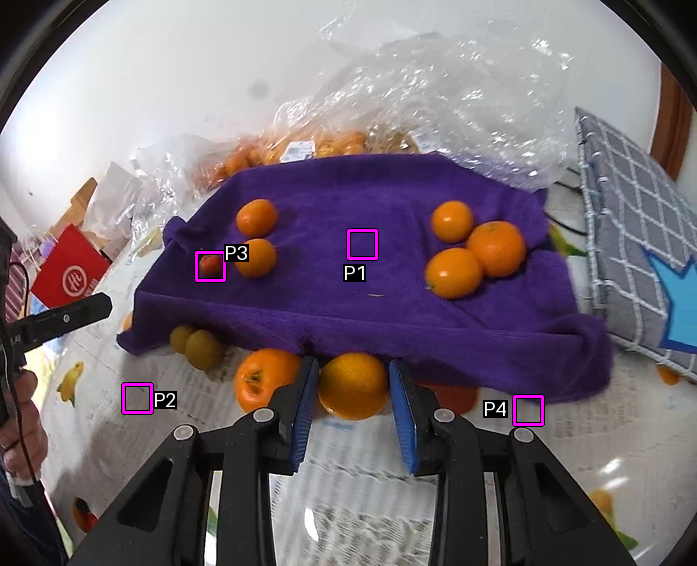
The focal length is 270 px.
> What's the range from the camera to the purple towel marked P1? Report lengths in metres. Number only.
0.214
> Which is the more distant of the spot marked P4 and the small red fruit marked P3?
small red fruit marked P3
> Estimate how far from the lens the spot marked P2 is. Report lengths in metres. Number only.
0.158
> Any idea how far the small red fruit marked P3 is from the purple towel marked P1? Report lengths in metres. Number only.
0.134
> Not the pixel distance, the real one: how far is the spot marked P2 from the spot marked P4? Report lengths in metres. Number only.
0.282
